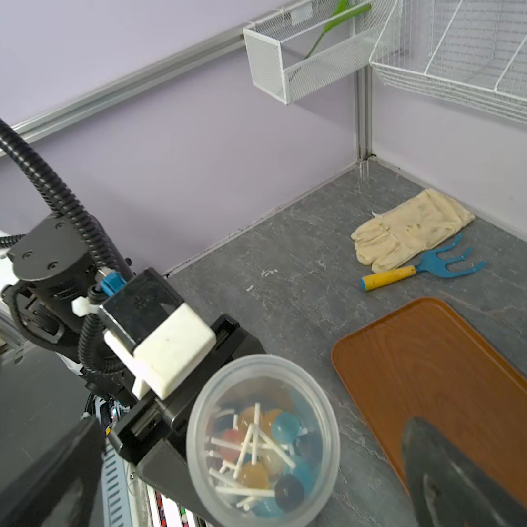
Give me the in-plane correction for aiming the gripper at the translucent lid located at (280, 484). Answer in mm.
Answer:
Move 11 millimetres right and 41 millimetres down.
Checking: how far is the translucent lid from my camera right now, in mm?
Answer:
Approximately 124 millimetres.
